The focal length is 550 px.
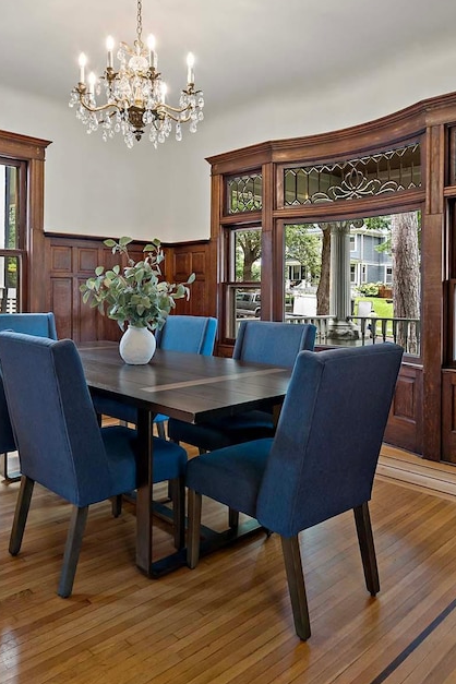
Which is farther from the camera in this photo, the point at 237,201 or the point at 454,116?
the point at 237,201

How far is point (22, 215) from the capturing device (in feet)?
16.1

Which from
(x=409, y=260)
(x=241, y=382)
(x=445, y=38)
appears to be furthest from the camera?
(x=409, y=260)

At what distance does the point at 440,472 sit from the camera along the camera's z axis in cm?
390

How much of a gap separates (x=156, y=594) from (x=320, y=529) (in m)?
1.01

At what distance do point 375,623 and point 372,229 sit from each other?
363 cm

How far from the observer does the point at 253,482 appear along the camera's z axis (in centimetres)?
209

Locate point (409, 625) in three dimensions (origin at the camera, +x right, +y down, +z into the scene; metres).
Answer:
(0.66, 1.04, 2.13)

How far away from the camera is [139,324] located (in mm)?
3024

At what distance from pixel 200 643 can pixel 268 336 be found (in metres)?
1.89

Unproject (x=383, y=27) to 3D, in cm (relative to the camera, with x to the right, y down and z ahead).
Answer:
(102, -207, 365)

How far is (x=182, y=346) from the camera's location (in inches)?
159

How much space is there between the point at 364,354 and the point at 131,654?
129 cm

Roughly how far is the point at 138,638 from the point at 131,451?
0.71m

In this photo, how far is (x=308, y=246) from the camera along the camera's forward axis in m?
5.22

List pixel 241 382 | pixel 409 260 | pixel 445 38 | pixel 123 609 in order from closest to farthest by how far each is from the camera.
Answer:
pixel 123 609 < pixel 241 382 < pixel 445 38 < pixel 409 260

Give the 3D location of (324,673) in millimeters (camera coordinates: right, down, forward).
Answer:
(304, 1060, 1844)

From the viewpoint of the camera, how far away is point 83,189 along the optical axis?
5289 mm

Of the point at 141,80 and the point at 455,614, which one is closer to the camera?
the point at 455,614

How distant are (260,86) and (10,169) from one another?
7.72ft

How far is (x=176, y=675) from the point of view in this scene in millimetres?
1794

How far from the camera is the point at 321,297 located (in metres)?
5.32
